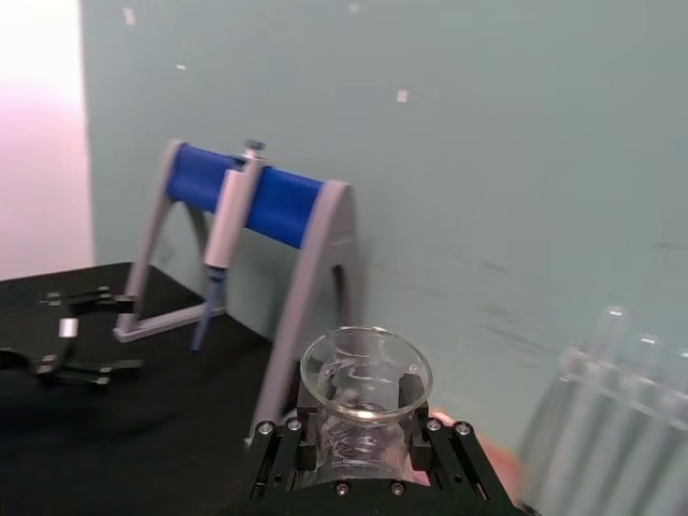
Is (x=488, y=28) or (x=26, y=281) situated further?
(x=26, y=281)

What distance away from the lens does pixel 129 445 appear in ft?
1.348

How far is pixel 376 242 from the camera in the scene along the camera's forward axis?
48.4cm

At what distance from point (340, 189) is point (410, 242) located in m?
0.110

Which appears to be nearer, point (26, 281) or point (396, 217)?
point (396, 217)

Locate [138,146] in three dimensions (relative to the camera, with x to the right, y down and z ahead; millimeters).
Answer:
(-395, -217, 819)

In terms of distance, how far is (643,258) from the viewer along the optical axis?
0.319 m

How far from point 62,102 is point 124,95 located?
210 mm

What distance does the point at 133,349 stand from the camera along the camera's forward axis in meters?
0.562

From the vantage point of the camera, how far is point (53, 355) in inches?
13.21

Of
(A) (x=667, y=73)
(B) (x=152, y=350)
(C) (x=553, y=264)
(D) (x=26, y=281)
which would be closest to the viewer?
(A) (x=667, y=73)

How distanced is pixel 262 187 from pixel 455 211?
7.85 inches

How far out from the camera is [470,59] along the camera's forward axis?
0.382 meters

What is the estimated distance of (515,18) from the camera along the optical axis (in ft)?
1.155

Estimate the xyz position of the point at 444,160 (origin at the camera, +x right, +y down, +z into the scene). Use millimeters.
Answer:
(101, -96, 414)

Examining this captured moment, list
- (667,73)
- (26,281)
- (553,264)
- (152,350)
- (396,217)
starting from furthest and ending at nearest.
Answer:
(26,281)
(152,350)
(396,217)
(553,264)
(667,73)

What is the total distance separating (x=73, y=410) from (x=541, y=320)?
18.82 inches

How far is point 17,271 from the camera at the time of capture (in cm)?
95.9

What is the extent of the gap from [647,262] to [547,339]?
0.336ft

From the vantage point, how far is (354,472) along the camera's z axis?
0.463 feet

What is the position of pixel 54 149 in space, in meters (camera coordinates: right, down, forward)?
(-0.641, -0.242, 0.937)

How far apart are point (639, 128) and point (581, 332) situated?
0.167m

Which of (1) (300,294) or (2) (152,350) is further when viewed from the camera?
(2) (152,350)
